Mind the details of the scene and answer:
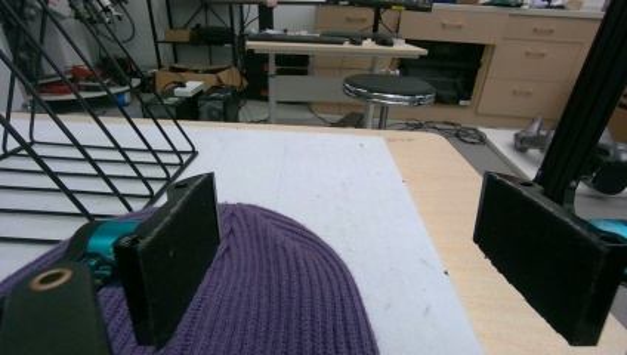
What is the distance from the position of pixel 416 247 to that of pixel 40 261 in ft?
0.774

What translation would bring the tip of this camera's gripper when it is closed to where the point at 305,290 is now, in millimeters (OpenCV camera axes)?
(-13, 53, 54)

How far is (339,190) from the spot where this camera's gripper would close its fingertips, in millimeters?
194

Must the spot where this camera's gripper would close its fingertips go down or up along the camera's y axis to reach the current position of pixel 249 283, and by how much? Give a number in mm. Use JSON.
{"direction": "down", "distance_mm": 50}

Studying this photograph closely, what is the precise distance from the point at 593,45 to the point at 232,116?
160.2 centimetres

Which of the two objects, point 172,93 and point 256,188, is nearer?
point 256,188

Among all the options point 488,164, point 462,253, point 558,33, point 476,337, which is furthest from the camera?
point 558,33

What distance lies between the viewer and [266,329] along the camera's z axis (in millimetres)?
150

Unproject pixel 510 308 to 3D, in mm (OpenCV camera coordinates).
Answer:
(123, 82, 199)

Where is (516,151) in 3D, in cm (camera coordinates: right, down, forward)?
(131.3, -16.3, 206.4)

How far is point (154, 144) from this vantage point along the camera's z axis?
381 millimetres

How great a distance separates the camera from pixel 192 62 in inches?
125.66

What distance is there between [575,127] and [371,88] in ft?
1.984

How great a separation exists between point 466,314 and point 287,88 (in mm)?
1805

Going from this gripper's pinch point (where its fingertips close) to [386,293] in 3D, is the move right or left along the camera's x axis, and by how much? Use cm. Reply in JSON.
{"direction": "right", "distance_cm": 3.6}

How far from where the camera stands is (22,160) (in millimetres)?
327

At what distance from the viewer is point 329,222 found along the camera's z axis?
0.259 meters

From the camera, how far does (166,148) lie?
371 millimetres

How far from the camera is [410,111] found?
2.612 metres

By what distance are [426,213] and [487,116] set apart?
2.625 meters

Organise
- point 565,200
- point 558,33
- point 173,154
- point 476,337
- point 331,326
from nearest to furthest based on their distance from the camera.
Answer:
point 331,326 → point 476,337 → point 173,154 → point 565,200 → point 558,33

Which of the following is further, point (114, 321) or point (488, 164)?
point (488, 164)

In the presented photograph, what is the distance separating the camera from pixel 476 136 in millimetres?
2381

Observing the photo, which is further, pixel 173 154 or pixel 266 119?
pixel 266 119

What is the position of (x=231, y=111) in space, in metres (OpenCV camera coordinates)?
(-0.472, -0.374, 1.846)

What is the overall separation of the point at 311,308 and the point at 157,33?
3.441 meters

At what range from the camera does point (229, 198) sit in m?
0.283
